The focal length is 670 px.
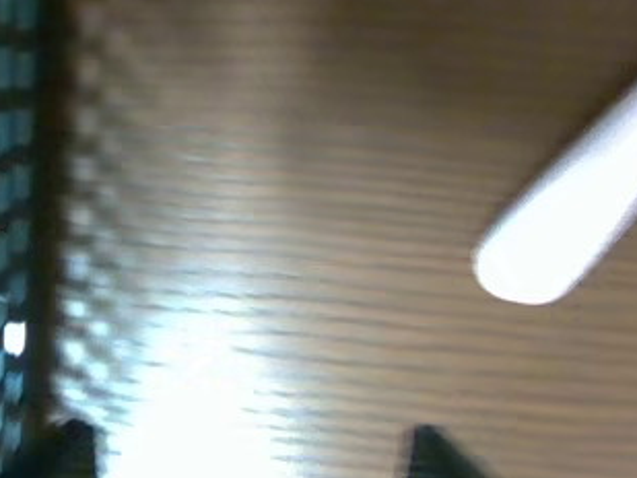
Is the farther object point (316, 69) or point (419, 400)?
point (419, 400)

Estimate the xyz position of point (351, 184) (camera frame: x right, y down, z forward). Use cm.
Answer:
(0.8, -1.4, 17.2)

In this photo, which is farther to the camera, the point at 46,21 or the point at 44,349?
the point at 44,349

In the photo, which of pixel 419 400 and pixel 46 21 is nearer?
pixel 46 21

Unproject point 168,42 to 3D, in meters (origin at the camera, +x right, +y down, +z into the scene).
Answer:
(-0.037, -0.048, 0.160)

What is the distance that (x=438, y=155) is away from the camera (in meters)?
0.172

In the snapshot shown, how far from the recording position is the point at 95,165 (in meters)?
0.165

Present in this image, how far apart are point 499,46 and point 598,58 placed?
0.081 feet

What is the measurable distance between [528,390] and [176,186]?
0.110 metres

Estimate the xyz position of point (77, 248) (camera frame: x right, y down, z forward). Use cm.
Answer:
(-6.3, 0.2, 16.9)

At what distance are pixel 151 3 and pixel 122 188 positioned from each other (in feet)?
0.152

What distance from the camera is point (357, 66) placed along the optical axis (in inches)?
6.52

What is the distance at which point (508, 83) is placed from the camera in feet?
0.557

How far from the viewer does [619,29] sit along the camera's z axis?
169mm

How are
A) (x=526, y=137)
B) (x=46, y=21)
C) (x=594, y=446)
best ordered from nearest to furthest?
(x=46, y=21), (x=526, y=137), (x=594, y=446)

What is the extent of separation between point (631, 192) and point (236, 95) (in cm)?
10.0

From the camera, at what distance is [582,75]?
6.73 inches

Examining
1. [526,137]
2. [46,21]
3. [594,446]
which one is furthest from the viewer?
[594,446]

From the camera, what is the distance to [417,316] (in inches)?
7.14

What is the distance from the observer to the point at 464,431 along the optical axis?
19.0cm

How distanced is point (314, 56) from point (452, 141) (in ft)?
0.133

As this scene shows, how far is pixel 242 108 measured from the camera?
0.543ft

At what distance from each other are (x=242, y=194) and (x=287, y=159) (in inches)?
0.57
